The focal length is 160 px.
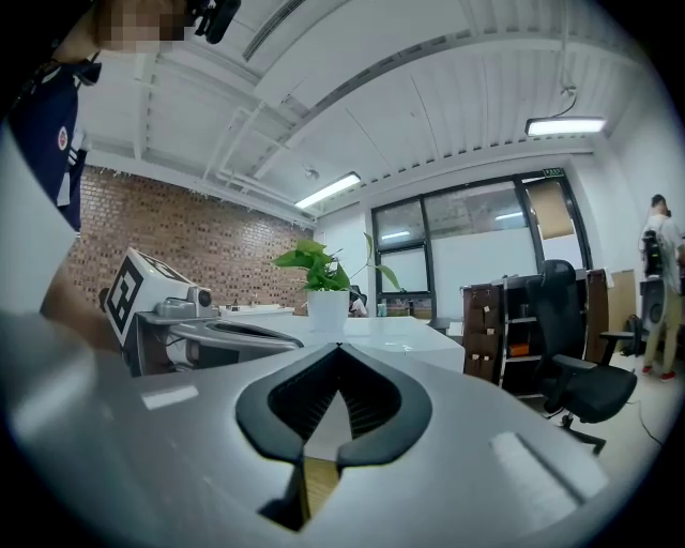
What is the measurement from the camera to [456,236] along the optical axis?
211.7cm

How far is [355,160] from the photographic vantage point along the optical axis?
2072 mm

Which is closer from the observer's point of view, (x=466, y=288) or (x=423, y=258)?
(x=466, y=288)

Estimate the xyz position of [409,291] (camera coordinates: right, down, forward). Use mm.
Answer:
(1088, 366, 2479)

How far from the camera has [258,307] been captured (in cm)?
227.3

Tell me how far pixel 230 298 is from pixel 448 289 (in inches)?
129.81

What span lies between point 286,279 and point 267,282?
392mm

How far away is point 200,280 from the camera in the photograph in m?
1.896

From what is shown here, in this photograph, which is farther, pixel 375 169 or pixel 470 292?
pixel 375 169

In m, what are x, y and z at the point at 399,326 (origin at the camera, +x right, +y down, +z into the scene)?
(0.133, 0.133, 0.348)

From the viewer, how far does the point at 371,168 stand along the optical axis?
2256 millimetres

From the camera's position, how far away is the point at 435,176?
2104 millimetres

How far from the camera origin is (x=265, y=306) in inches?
97.03

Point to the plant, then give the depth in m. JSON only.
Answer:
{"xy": [320, 277], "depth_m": 0.322}

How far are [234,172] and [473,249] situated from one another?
366.1cm

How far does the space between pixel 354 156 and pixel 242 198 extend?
6.410 ft

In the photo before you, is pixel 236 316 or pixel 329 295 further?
pixel 236 316

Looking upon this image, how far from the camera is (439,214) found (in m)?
2.292
